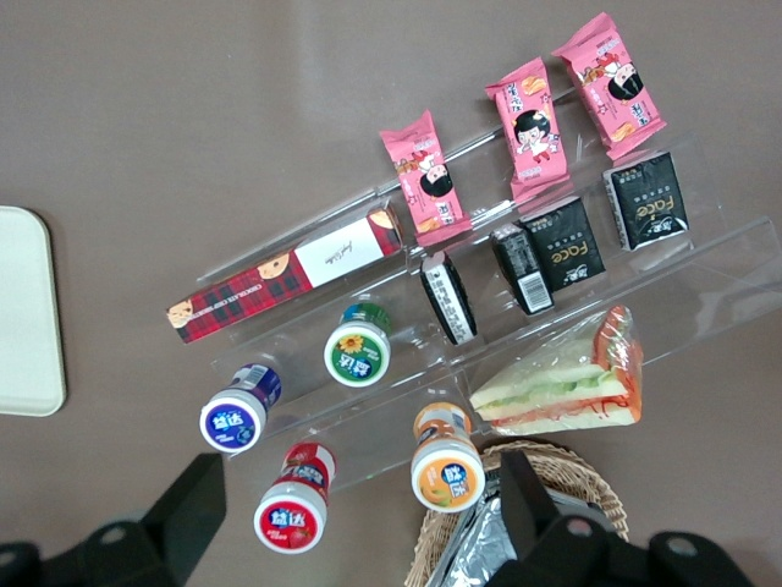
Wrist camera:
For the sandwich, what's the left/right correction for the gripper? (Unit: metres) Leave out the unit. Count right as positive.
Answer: 0.126
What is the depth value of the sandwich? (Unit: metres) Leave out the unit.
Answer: 0.331
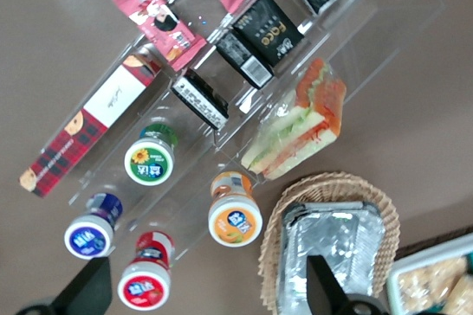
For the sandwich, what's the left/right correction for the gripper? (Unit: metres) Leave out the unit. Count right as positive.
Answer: 0.069
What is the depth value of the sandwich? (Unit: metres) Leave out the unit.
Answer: 0.293
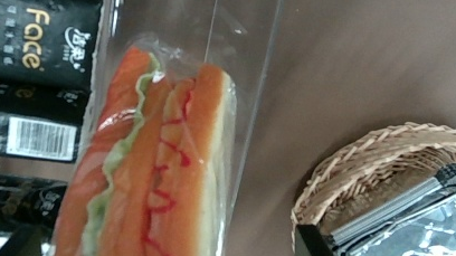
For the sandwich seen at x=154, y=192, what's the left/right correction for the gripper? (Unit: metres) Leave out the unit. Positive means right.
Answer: -0.004
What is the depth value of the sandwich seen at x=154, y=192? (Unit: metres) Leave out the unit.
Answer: 0.137
